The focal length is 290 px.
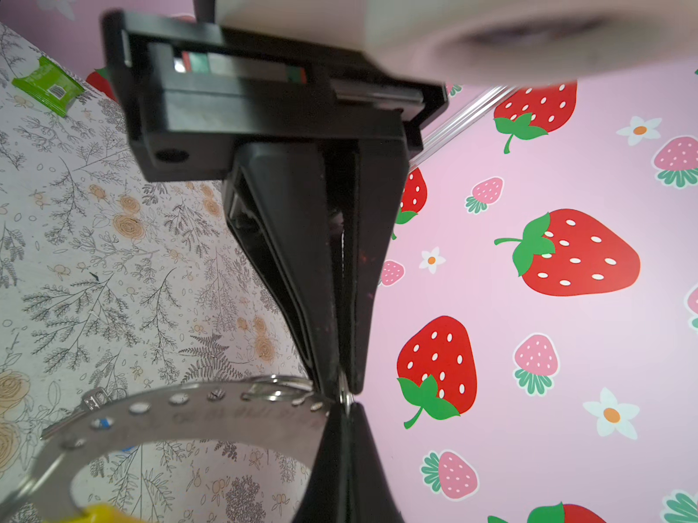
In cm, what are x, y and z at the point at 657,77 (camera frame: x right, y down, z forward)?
(61.7, -34.5, 58.1)

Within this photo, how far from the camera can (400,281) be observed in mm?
735

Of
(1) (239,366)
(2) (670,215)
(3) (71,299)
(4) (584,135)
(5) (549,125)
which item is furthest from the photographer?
(5) (549,125)

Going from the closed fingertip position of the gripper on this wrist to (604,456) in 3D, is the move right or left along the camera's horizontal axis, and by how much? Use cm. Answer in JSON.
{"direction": "right", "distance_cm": 37.6}

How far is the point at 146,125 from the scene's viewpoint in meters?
0.065

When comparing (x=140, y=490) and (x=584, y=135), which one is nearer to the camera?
(x=140, y=490)

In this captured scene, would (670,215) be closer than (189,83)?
No

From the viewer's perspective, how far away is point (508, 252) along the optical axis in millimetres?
618

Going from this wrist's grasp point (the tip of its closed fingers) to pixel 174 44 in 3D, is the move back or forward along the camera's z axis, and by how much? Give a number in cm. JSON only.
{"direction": "back", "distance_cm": 2.8}

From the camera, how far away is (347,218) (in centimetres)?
9.5

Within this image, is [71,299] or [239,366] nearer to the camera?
[71,299]

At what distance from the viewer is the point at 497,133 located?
0.733 m

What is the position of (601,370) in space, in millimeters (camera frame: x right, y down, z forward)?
(403, 162, 472)

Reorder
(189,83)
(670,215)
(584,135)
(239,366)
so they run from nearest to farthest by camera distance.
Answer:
(189,83) → (239,366) → (670,215) → (584,135)

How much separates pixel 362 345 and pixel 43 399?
32.5 cm

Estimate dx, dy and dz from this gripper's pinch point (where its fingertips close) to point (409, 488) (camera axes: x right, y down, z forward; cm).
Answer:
(11.4, 34.8, 46.0)

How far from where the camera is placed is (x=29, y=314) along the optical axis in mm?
275

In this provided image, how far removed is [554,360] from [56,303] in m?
0.696

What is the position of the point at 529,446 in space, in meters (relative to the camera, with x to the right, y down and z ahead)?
(0.295, 0.284, 0.488)

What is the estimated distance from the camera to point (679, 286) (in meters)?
0.458

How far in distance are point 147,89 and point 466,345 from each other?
2.080ft

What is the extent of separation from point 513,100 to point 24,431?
0.992 meters

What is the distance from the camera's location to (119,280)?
361mm

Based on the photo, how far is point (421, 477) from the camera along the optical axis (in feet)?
1.814

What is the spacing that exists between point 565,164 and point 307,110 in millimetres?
731

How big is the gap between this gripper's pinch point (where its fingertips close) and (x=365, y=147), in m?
0.082

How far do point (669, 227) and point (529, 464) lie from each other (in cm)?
43.6
